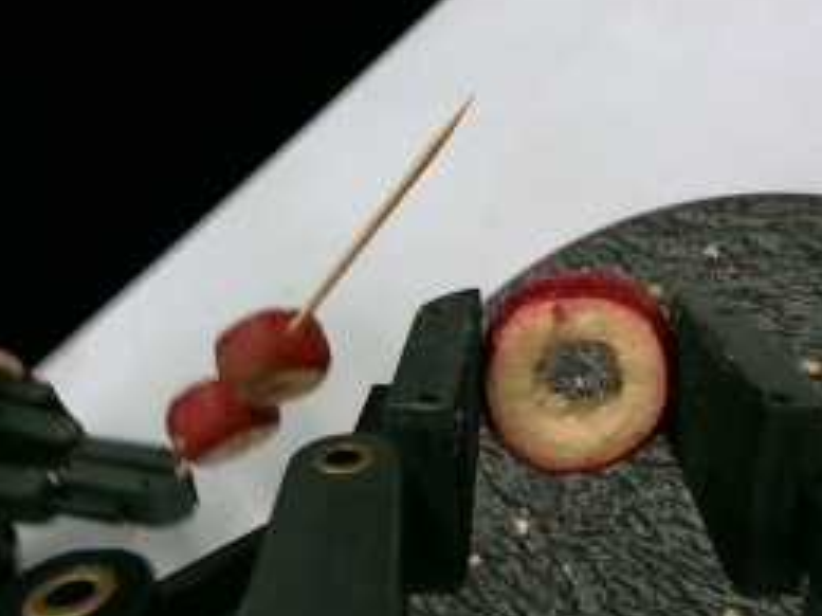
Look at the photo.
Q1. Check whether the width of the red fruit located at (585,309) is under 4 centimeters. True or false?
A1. True

